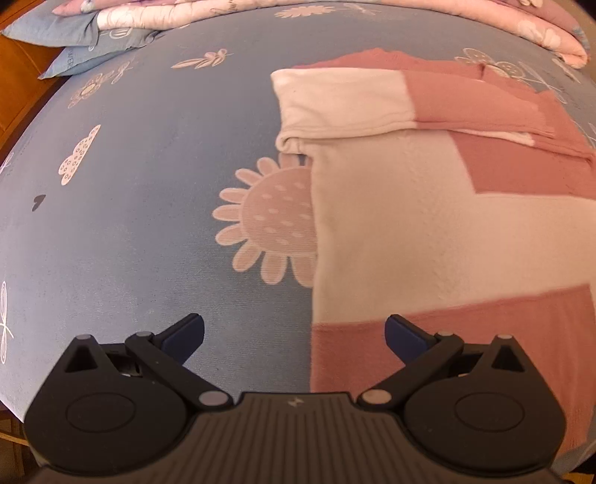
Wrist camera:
- i need the depth for the spot at [105, 308]
- approx. 22.0 centimetres
- Tell me how far into the scene the spot at [437, 109] sits, measured from the camera.
- approx. 24.5 centimetres
- What's the depth to the spot at [398, 384]?
- approx. 6.5 centimetres
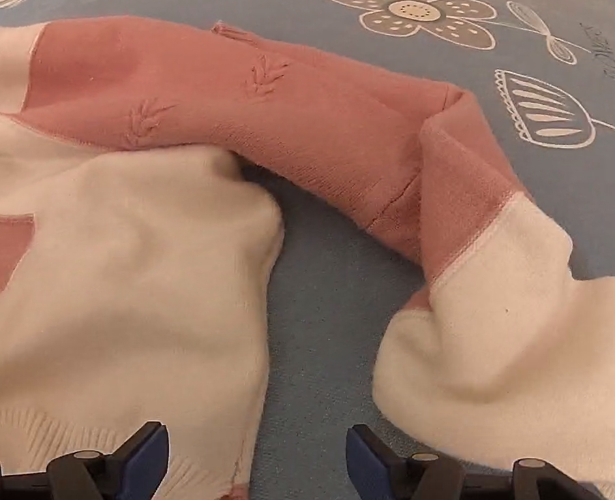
- i need the depth for the spot at [531, 423]
- approx. 15.2 centimetres
- Tell me how far into the scene the spot at [473, 286] sits, measured from the camera.
- approx. 17.7 centimetres
- What's the depth to the spot at [570, 117]?
- approx. 33.6 centimetres
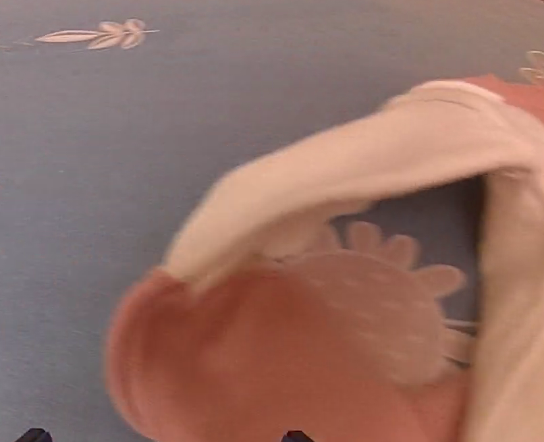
- i need the depth for the spot at [285, 289]
- approx. 25.0 centimetres
- Tell me how far into the scene the spot at [276, 411] sits, measured from the camera.
- approx. 20.2 centimetres
- What's the depth to the spot at [509, 370]?
- approx. 23.3 centimetres
